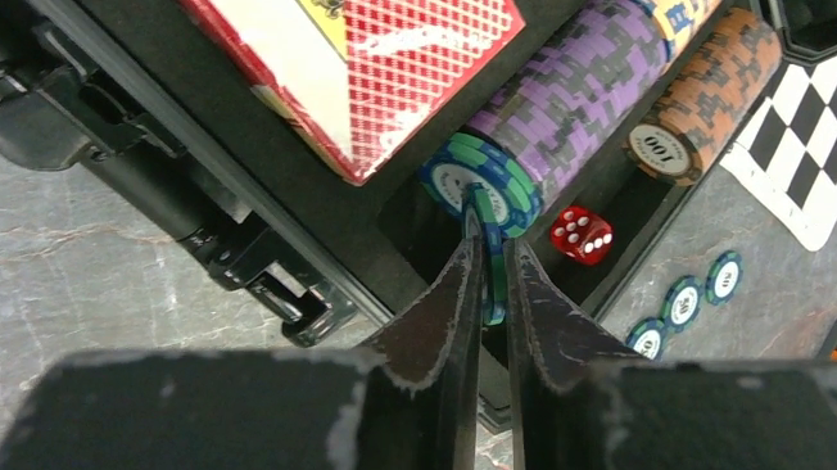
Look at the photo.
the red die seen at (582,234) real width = 2 cm
